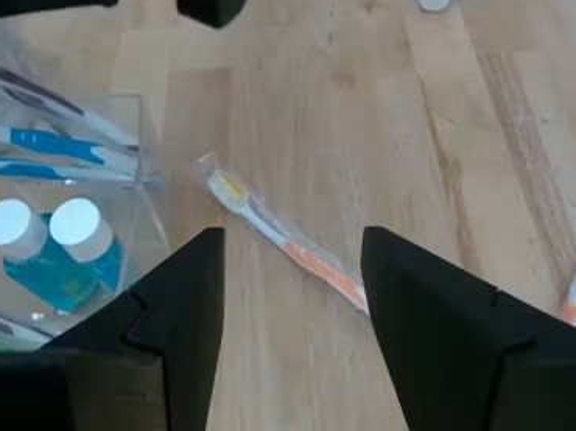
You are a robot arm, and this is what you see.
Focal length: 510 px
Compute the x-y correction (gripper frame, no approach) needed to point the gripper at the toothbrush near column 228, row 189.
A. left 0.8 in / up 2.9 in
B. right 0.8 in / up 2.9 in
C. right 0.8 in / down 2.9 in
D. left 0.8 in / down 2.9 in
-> D. left 0.8 in / down 2.9 in
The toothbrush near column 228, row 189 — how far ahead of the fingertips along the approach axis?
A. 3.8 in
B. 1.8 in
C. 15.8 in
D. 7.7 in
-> D. 7.7 in
